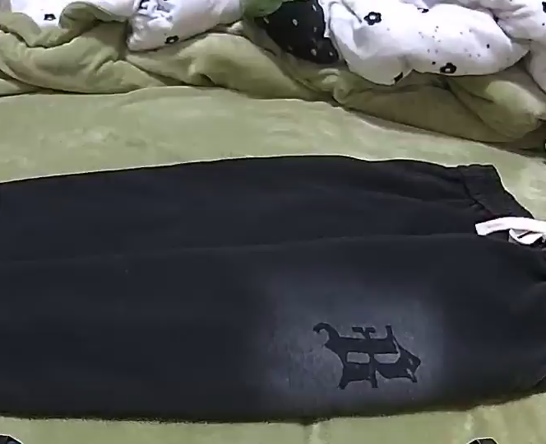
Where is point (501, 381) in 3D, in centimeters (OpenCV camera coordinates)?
(16.6, 10.9, 32.6)

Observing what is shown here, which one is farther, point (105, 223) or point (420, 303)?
point (105, 223)

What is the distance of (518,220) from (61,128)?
24.10 inches

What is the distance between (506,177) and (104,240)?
549 millimetres

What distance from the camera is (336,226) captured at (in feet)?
1.59

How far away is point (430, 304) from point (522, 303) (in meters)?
0.09

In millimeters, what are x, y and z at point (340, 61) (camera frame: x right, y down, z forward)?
(112, -268, 813)

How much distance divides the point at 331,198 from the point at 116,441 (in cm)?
33.6

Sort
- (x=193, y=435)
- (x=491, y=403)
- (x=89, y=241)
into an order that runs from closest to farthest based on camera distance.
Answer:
(x=193, y=435), (x=491, y=403), (x=89, y=241)

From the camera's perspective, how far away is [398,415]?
31.4 centimetres

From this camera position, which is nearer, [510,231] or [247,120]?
[510,231]

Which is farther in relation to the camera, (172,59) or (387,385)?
(172,59)

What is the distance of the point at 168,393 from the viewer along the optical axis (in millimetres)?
299

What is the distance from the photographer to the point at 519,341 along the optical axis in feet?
1.18

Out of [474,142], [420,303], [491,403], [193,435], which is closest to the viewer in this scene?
[193,435]

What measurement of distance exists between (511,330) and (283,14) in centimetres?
62.6

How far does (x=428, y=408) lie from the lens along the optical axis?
1.052 ft

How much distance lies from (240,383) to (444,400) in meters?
0.14

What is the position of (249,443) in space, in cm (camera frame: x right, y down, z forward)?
(-1.3, 13.3, 28.6)

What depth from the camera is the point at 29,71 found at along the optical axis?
805mm

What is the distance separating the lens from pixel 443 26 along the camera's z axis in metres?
0.71

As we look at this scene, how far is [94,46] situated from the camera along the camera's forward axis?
32.04 inches

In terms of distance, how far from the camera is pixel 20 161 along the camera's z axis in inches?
23.44
